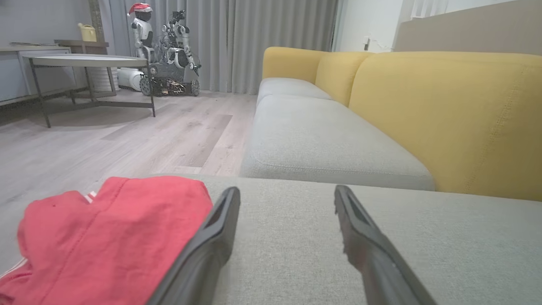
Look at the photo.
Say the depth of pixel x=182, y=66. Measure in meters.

roughly 3.201 meters

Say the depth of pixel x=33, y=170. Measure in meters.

roughly 1.173 meters

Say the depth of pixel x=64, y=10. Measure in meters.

roughly 2.553 meters

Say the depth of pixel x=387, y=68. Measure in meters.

roughly 1.145 meters

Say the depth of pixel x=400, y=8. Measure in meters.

roughly 1.659 meters

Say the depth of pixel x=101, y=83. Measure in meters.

roughly 2.791 meters

